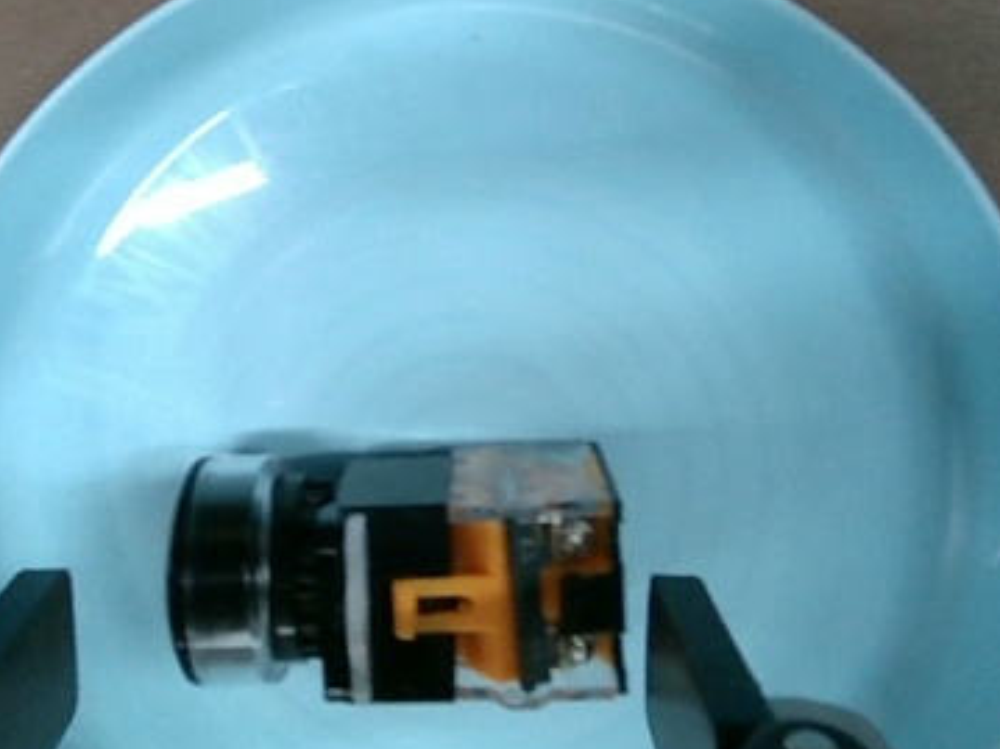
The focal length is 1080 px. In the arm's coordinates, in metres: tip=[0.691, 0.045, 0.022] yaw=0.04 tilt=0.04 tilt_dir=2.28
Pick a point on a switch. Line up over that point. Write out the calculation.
Switch: at (422, 574)
Spot straight below the gripper: (358, 642)
Gap right in the picture ~ 0.011 m
Gap up in the picture ~ 0.015 m
Picture right, in the arm's axes = (cos(yaw), sin(yaw)) = (cos(0.04), sin(0.04)) = (0.999, 0.040)
Picture up, in the arm's axes = (-sin(yaw), cos(yaw)) = (-0.040, 0.999)
Move = gap right * picture right + gap up * picture up = 0.011 * (0.999, 0.040) + 0.015 * (-0.040, 0.999) = (0.010, 0.015) m
New position = tip + move = (0.691, 0.045) + (0.010, 0.015) = (0.701, 0.060) m
Distance to move = sqrt(0.010**2 + 0.015**2) = 0.018 m
Lined up to begin with (within 0.02 m)? 0.018 < 0.02, so yes
